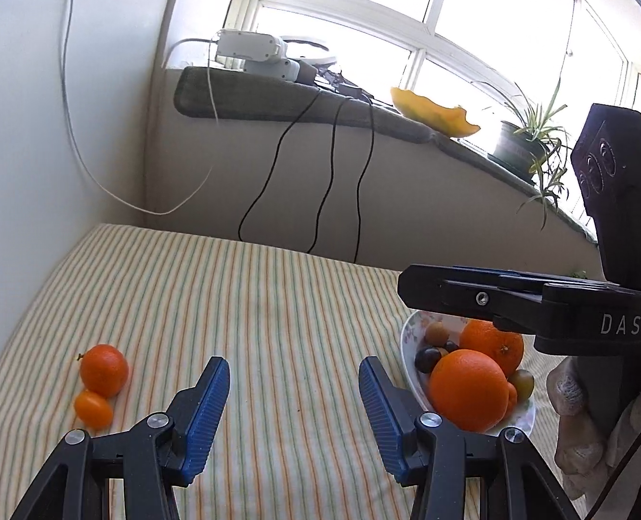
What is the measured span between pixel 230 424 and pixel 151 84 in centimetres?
47.3

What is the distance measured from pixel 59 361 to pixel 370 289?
0.325 m

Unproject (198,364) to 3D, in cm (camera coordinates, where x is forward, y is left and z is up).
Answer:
(19.8, 9.1, -7.8)

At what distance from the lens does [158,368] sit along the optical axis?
0.602ft

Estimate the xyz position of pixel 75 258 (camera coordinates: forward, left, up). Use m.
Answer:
(0.233, 0.256, 0.009)

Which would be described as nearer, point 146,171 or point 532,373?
point 532,373

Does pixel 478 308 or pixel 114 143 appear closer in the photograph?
pixel 478 308

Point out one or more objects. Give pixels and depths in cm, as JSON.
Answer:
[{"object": "orange dish", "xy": [435, 110], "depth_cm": 44.4}, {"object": "flowered plate", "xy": [406, 346], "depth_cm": 24.7}, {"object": "potted plant", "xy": [527, 144], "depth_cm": 50.4}, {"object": "smaller kumquat", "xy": [94, 409], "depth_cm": 12.2}, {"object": "mandarin", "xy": [104, 370], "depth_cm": 13.9}, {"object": "grey sill", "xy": [300, 107], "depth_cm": 40.2}]

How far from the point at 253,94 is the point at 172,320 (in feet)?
1.126

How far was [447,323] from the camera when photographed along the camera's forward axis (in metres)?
0.300

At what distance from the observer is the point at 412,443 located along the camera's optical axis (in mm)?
67

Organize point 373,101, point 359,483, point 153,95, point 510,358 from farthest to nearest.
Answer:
point 373,101, point 153,95, point 510,358, point 359,483

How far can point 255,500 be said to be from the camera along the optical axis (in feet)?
0.427

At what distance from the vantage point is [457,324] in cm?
30.3

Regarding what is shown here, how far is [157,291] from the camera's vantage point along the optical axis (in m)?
0.242

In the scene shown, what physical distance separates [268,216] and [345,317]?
25.6 cm

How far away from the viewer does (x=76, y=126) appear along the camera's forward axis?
7.87 inches

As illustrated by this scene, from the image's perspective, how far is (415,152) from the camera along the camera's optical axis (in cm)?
46.7
